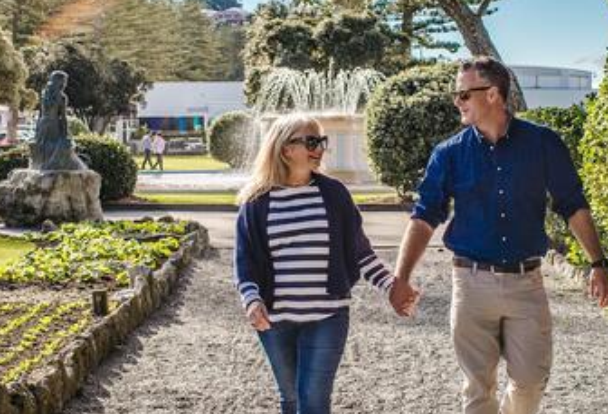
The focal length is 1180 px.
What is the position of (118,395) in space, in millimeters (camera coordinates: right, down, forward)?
(-1067, 1083, 6797)

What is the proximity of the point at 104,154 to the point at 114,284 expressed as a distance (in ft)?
39.8

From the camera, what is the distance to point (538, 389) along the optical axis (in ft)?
15.3

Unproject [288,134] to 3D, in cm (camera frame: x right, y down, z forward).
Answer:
(-6, -28, 460)

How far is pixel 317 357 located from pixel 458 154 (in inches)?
38.0

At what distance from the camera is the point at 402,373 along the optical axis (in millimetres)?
7335

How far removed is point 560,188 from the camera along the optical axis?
4561 mm

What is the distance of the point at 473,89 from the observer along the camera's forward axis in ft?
14.7

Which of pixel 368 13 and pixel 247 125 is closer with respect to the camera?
pixel 247 125

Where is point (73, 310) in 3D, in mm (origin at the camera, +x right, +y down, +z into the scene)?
(-1832, 819, 9387)

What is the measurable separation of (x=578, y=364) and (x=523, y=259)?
3.31 metres

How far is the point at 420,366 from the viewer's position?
298 inches

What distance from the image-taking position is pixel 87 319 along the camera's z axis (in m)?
8.80

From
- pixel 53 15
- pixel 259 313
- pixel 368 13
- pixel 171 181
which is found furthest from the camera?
pixel 53 15

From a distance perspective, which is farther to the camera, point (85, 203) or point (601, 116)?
point (85, 203)

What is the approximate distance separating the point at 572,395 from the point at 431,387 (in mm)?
815

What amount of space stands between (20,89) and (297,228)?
135 feet

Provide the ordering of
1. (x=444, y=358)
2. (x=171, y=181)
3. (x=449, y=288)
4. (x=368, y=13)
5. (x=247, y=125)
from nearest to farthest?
(x=444, y=358)
(x=449, y=288)
(x=171, y=181)
(x=247, y=125)
(x=368, y=13)

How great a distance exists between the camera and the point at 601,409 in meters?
6.33

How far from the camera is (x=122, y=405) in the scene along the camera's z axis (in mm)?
6534

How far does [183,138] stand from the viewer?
6236cm

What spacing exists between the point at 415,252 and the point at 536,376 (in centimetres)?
68

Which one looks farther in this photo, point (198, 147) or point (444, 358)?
point (198, 147)
